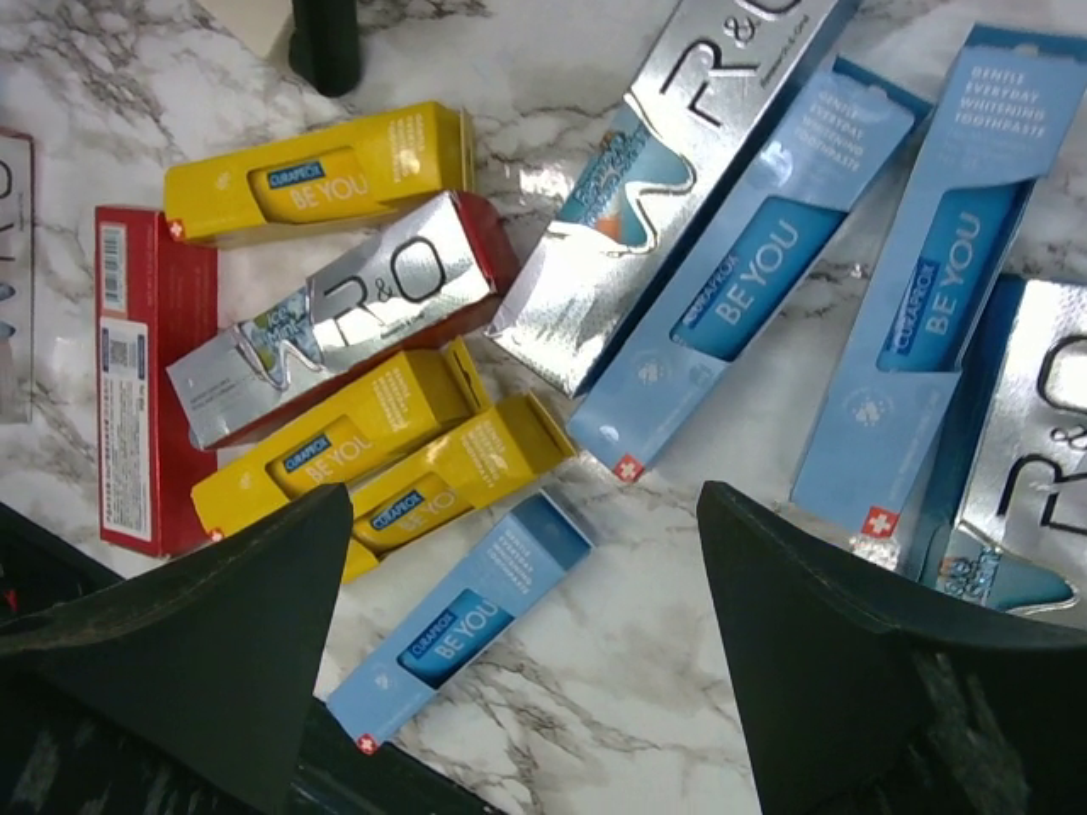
1. What's the overall length of the light blue cardboard toothpaste box at pixel (846,123)? Round it. Reply in plain English.
The overall length of the light blue cardboard toothpaste box at pixel (846,123) works out to 16cm.
2. Do you know how wide the light blue cardboard toothpaste box at pixel (846,123) is? Round it. Reply in plain English.
In reality, the light blue cardboard toothpaste box at pixel (846,123) is 4cm wide.
3. I need the actual distance from the light blue cardboard toothpaste box at pixel (846,123) to the red box at pixel (157,284), not the on-screen one. Round it. Reply in plain English.
The distance separating the light blue cardboard toothpaste box at pixel (846,123) and the red box at pixel (157,284) is roughly 32cm.
4. Of the light blue cardboard toothpaste box at pixel (846,123) and the red box at pixel (157,284), which one is farther from the camera? Reply in plain English.
Of the red box at pixel (157,284) and the light blue cardboard toothpaste box at pixel (846,123), the more remote from the camera is the red box.
